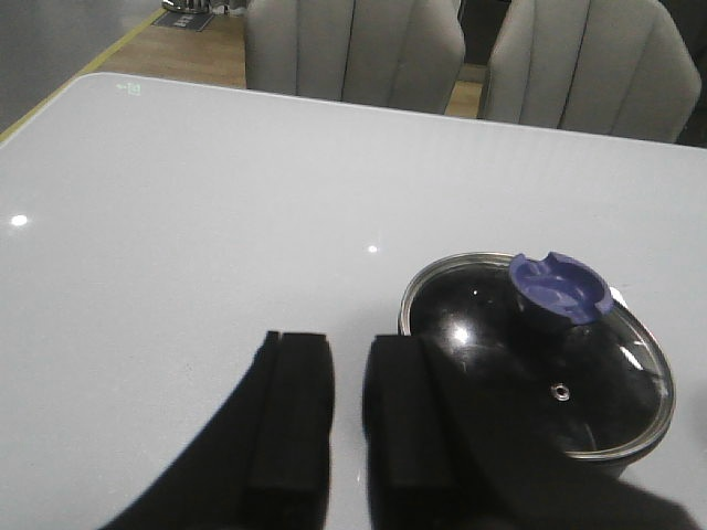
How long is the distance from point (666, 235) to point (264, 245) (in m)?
0.480

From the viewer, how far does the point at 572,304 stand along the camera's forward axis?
31.7cm

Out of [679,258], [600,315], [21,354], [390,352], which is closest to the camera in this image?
[390,352]

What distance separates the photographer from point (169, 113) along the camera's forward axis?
0.739m

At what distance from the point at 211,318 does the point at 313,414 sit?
0.379 m

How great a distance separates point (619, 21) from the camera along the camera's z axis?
4.004 ft

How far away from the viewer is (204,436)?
8.1cm

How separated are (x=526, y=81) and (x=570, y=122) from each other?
17.0 centimetres

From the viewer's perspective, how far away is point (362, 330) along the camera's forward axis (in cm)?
45.7

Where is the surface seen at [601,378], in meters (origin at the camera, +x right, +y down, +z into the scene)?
(0.147, 0.082, 0.325)

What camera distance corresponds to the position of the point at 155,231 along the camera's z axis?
1.741ft

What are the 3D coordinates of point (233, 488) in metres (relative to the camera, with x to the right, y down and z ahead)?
(-0.015, 0.032, 0.069)

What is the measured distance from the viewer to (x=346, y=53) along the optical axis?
1.273 m

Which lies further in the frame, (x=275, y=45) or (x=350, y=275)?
(x=275, y=45)

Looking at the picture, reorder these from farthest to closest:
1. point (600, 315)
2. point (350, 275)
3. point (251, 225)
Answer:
point (251, 225) → point (350, 275) → point (600, 315)

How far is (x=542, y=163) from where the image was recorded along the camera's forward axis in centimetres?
77.3

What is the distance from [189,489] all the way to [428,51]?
4.024 feet

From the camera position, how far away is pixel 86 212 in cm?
54.0

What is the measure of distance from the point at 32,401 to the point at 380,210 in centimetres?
37.9

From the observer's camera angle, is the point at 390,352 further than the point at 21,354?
No

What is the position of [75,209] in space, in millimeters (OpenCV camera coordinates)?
(-276, -31, 541)

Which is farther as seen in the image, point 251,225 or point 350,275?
point 251,225

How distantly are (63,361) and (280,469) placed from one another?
1.254 ft
